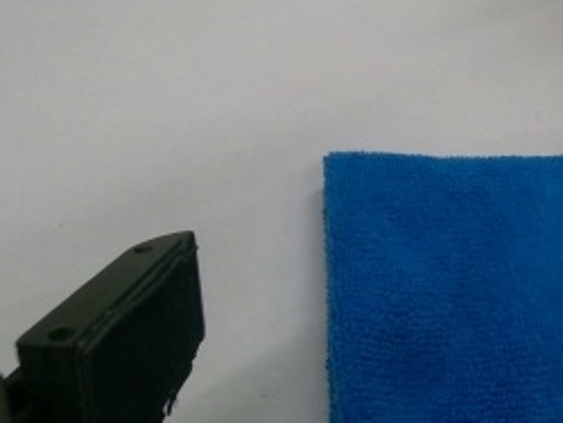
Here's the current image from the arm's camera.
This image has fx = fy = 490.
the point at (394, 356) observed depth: 5.0 inches
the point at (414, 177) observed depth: 6.2 inches
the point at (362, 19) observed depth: 9.0 inches
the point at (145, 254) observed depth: 3.5 inches
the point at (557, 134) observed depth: 7.3 inches
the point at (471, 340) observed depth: 5.1 inches
